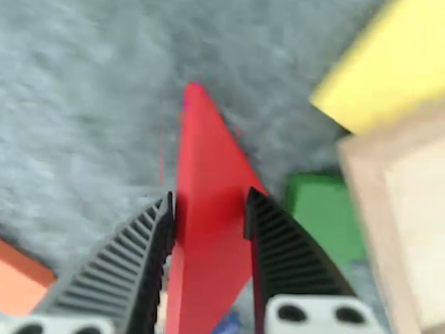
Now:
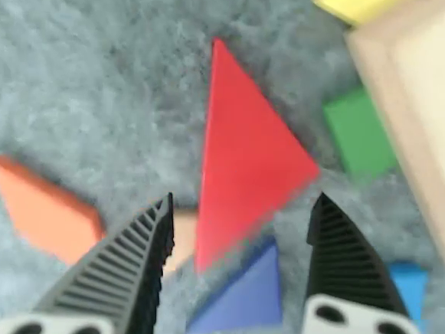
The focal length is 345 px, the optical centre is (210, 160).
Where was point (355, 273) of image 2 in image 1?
on the gripper
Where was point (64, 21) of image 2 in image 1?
[34, 81]
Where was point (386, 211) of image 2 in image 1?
hidden
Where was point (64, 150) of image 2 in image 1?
[23, 211]
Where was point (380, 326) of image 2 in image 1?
on the gripper
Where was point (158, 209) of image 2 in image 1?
on the gripper
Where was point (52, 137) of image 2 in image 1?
[10, 197]
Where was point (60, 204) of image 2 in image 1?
[13, 271]
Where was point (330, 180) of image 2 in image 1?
hidden
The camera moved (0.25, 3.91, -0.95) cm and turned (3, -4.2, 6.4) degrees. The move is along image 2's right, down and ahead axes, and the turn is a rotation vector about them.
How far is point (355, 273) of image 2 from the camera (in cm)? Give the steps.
Same point in image 1: it moves with the camera, so can't triangulate
Depth by eye ≈ 8.6 cm
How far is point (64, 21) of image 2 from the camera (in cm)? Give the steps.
Same point in image 1: (34, 81)
Lens distortion: small
Without the rotation = (34, 81) rotated by (-3, 4.2, -6.4) degrees = (60, 120)
Shift in y = 120 - 21 = 99 px
Pixels from centre = 120 - 160 = -40 px
Depth = (focal length * move down - pixels from centre * move ahead) / shift = (345 * 3.91 - (-40) * (-0.95)) / 99 = (1348.95 - 38) / 99 = 1310.95 / 99 = 13.2 cm
